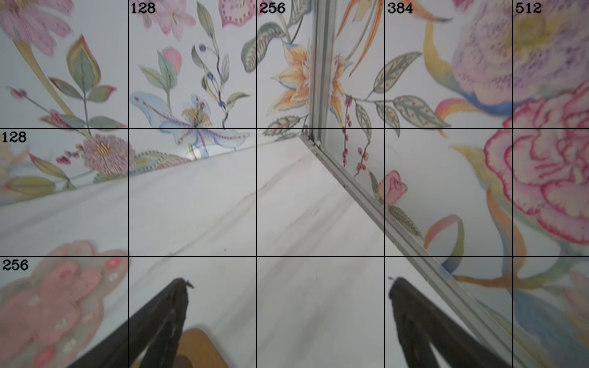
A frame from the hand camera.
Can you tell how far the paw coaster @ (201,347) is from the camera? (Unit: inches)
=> 7.8 inches
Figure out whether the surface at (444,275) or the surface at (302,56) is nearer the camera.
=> the surface at (444,275)
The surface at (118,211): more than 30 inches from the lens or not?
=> no
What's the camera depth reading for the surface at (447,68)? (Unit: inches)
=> 9.4 inches
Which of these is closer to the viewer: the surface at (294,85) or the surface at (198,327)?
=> the surface at (198,327)
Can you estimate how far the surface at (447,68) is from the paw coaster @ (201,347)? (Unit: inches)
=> 15.1 inches
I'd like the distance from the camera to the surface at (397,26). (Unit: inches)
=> 11.2 inches
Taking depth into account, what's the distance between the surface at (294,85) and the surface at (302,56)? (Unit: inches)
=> 2.3 inches
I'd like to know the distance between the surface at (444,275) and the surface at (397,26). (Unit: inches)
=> 13.1 inches
